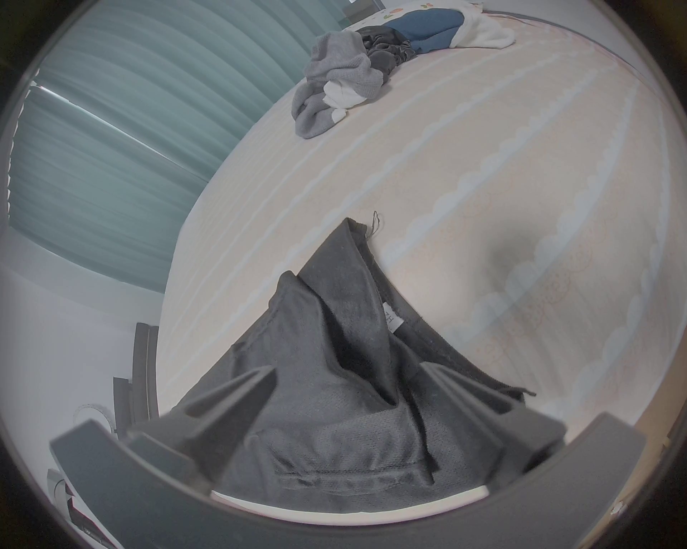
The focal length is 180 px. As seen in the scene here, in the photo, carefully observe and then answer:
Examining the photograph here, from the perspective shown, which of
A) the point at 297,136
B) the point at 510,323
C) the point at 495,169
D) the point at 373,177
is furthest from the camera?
the point at 297,136

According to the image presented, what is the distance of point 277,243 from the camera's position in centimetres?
23.2

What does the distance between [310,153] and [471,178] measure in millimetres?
246

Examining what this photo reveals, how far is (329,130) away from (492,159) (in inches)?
10.06

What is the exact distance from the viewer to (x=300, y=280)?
0.18m

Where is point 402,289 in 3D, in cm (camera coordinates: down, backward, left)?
(1.1, -13.1, -4.3)

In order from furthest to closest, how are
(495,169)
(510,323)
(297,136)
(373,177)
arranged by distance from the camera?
(297,136), (373,177), (495,169), (510,323)

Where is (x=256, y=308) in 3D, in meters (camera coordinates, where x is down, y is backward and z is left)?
(0.042, -0.217, 0.108)

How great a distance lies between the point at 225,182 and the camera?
60.0cm

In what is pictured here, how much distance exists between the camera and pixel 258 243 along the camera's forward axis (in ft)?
0.86

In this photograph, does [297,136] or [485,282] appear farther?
[297,136]

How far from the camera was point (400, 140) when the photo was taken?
6.80 inches

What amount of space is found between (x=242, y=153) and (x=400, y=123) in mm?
738

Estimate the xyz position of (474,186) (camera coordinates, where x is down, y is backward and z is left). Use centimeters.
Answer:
(-6.9, -11.9, -10.3)

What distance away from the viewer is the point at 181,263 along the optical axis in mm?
656

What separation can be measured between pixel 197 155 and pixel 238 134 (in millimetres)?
346

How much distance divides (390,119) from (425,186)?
0.442ft

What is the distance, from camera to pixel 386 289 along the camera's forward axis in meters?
0.14

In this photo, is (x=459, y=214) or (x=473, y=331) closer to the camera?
(x=473, y=331)

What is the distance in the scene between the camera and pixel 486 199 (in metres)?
0.11

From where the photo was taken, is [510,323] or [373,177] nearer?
[510,323]

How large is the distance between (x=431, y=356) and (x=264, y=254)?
0.23 m

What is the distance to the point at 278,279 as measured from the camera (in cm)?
20.8
